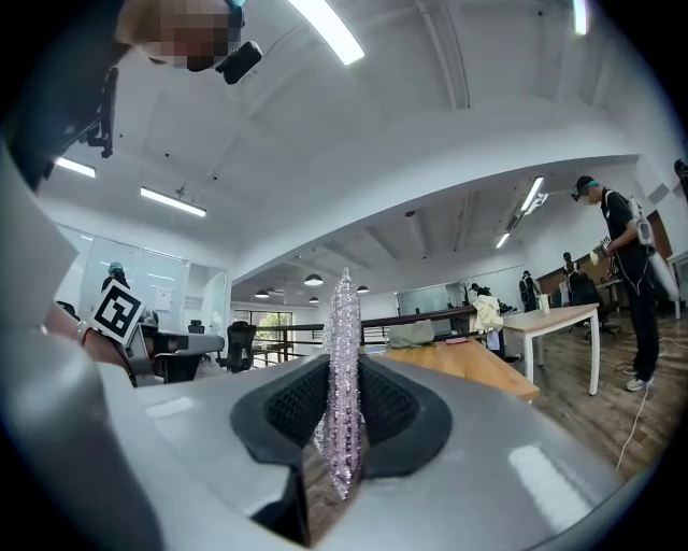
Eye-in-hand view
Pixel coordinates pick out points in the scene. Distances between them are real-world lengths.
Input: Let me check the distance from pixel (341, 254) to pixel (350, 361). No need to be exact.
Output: 206 in
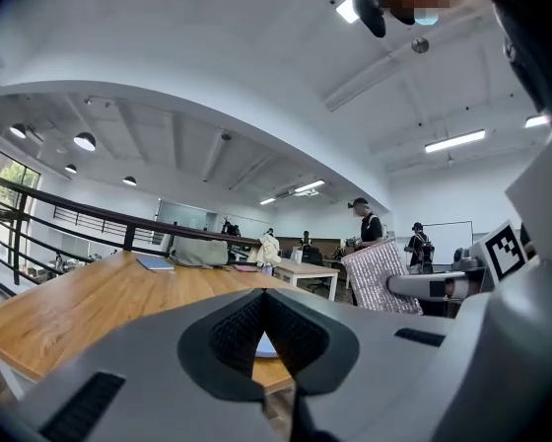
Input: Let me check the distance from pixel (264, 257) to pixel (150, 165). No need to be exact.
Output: 225 in
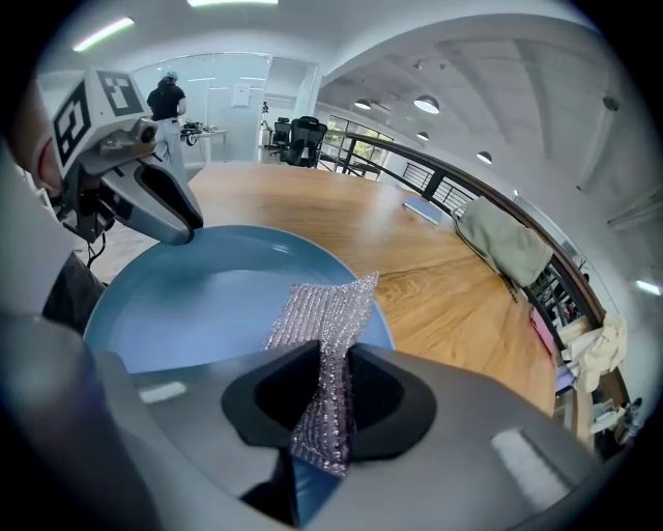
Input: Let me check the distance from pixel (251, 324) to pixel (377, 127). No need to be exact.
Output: 268 in
